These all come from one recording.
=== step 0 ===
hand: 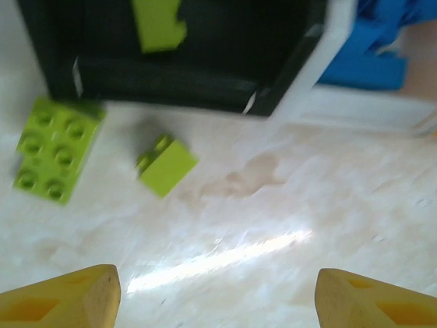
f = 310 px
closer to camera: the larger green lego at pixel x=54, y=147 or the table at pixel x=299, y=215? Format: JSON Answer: {"value": "larger green lego"}
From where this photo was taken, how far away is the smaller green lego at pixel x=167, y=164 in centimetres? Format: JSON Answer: {"value_cm": 17.3}
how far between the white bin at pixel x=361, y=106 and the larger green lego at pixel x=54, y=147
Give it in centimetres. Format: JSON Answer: {"value_cm": 17.5}
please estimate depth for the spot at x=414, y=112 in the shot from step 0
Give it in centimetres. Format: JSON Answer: {"value_cm": 19.5}
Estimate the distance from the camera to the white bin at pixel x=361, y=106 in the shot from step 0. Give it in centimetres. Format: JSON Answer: {"value_cm": 18.5}
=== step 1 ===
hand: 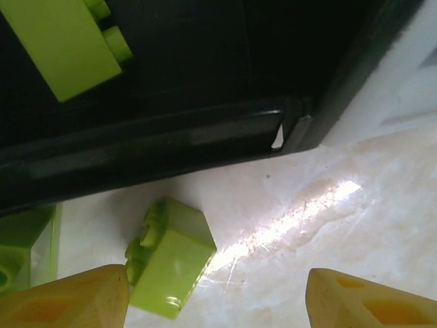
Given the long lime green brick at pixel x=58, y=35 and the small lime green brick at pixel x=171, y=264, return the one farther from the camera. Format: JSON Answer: {"value": "small lime green brick"}
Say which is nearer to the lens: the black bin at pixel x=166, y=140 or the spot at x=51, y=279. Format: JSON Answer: {"value": "black bin at pixel x=166, y=140"}
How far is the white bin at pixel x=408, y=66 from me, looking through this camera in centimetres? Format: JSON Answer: {"value_cm": 7.1}
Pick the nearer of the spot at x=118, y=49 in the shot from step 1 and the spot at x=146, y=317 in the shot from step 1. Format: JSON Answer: {"value": "spot at x=118, y=49 in the shot from step 1"}
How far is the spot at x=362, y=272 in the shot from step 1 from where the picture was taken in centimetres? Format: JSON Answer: {"value_cm": 16.0}
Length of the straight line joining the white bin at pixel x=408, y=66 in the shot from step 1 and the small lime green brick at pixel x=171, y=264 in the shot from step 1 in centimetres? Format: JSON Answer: {"value_cm": 8.8}
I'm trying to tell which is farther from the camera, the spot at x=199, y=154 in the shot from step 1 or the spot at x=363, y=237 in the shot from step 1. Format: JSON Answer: {"value": "spot at x=363, y=237 in the shot from step 1"}
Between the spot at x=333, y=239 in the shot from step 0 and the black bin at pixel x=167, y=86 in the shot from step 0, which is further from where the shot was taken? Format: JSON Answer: {"value": "spot at x=333, y=239 in the shot from step 0"}
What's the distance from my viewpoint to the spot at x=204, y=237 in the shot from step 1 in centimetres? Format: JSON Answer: {"value_cm": 10.9}
